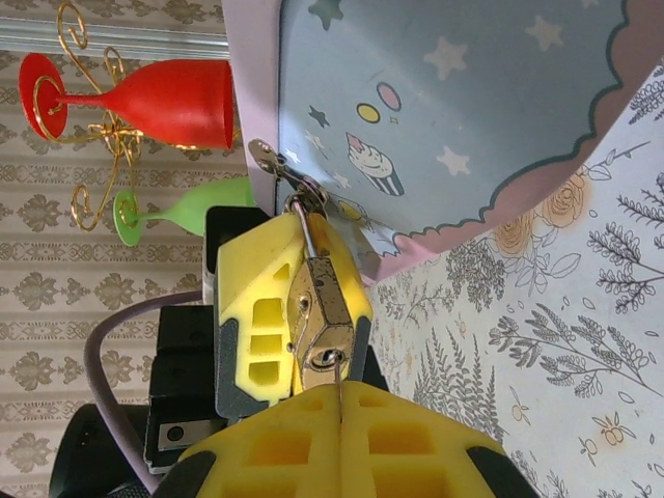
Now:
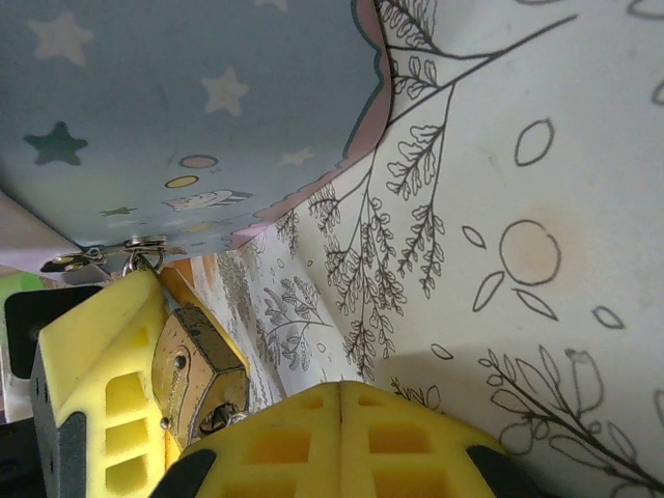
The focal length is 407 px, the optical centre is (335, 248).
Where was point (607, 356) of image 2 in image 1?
out of view
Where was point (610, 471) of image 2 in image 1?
out of view
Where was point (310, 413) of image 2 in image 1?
on the gripper
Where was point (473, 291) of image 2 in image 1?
out of view
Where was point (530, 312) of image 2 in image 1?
out of view
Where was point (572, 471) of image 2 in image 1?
out of view
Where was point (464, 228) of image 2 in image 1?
out of view
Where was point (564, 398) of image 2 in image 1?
out of view
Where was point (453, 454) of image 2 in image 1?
on the gripper
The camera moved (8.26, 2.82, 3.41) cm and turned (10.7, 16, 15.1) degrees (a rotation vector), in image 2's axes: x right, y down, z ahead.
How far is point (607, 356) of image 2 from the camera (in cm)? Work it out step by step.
In image 1: out of view, so can't triangulate
Estimated depth ≈ 4.5 cm
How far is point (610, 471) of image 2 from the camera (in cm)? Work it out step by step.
In image 1: out of view, so can't triangulate
Estimated depth ≈ 4.8 cm
